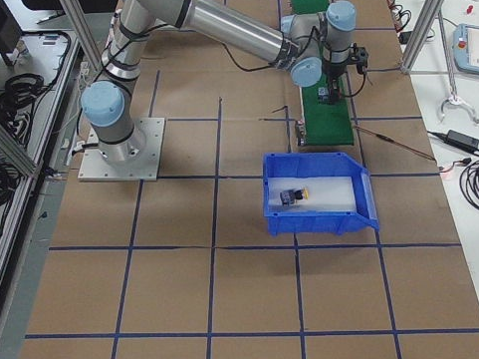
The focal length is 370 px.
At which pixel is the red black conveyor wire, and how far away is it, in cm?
(385, 138), 124.1 cm
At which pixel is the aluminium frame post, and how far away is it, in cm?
(433, 5), 116.9 cm
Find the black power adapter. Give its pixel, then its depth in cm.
(452, 138), 132.6 cm
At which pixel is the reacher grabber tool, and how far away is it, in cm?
(454, 100), 142.1 cm
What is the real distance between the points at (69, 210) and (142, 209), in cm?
22.5
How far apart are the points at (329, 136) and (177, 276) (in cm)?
63.1
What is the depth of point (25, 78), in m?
2.325
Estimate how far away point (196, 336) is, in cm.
94.5
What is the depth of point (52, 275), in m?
1.026
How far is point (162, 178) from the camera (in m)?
1.183
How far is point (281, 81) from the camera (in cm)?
139.0
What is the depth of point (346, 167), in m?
1.096
